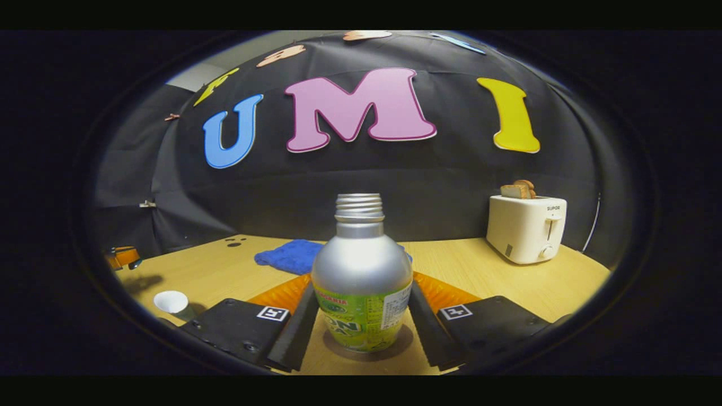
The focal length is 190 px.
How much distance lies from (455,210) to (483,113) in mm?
322

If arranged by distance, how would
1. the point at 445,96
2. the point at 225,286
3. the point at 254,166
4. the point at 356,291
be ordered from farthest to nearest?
1. the point at 254,166
2. the point at 445,96
3. the point at 225,286
4. the point at 356,291

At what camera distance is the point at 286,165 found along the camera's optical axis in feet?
1.494

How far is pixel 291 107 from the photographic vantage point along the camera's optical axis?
39.8 centimetres

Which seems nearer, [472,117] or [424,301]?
[424,301]

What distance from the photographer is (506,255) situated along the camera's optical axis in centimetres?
28.2

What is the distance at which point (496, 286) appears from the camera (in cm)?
21.0

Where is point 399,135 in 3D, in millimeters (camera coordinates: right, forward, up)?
(89, 391, 199)

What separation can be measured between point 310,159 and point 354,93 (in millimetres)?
231

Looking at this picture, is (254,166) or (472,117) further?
(254,166)

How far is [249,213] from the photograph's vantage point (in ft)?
1.735

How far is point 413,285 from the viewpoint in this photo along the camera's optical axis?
11.6cm

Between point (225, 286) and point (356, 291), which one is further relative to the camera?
point (225, 286)

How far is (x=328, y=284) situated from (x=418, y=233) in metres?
0.427

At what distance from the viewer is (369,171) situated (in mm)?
434

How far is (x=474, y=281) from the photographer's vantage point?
9.72 inches

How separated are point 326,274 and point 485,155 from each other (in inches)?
19.11

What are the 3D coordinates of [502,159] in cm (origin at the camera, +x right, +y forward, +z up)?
(38.5, 36.1, 15.2)

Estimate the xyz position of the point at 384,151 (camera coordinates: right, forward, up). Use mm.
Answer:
(56, 413, 155)

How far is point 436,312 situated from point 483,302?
0.029 meters

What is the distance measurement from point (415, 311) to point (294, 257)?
34.7 cm

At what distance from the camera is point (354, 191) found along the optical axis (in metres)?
0.459

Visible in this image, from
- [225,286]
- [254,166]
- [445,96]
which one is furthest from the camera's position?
[254,166]
